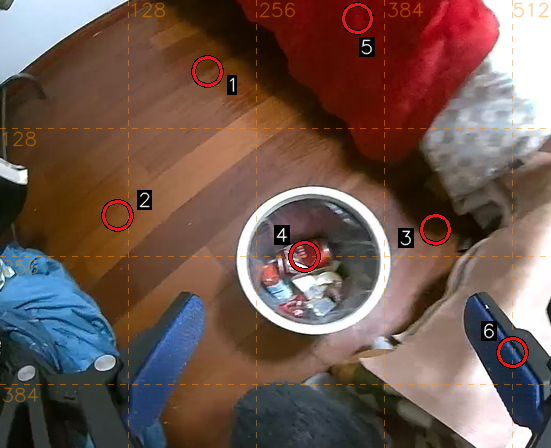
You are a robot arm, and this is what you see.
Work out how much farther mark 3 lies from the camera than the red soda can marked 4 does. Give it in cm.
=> approximately 15.9 cm
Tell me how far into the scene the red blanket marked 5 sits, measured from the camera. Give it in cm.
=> approximately 57.6 cm
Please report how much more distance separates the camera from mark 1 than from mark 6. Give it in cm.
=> approximately 92.2 cm
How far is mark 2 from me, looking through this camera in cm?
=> approximately 80.1 cm
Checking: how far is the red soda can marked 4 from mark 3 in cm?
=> approximately 41.5 cm
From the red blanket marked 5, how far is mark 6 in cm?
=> approximately 70.5 cm
